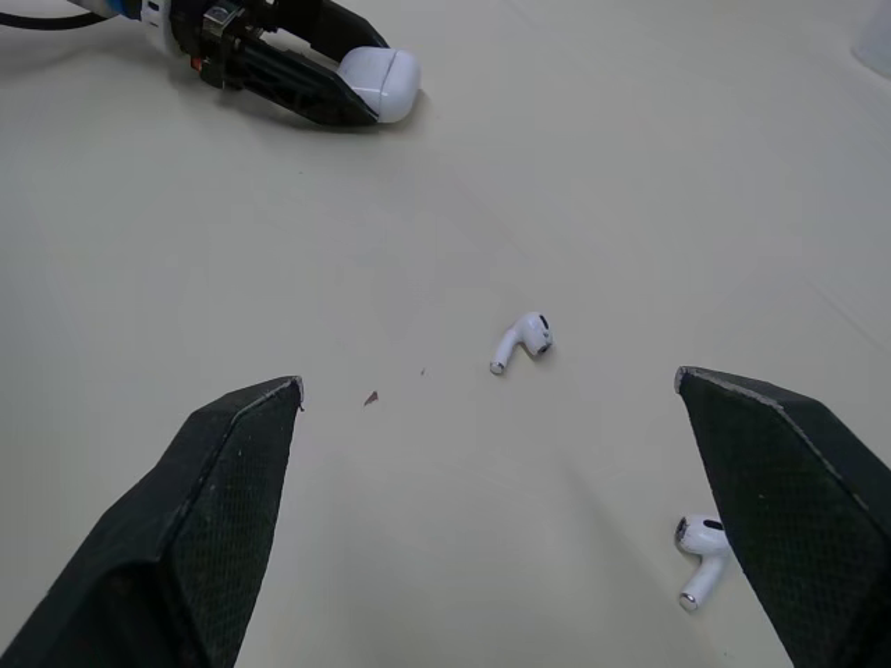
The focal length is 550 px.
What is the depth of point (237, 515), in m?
0.072
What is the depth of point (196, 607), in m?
0.061
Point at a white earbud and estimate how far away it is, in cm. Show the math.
Pixel: (531, 330)
Edges: (496, 352), (548, 326)
Span in pixels = √((548 - 496)² + (352 - 326)²) = 58 px
Physical span ≈ 2.3 cm
Distance from the camera = focal length × physical span / span in pixels = 550 × 2.3 / 58 = 21.8 cm
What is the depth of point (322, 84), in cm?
26.5
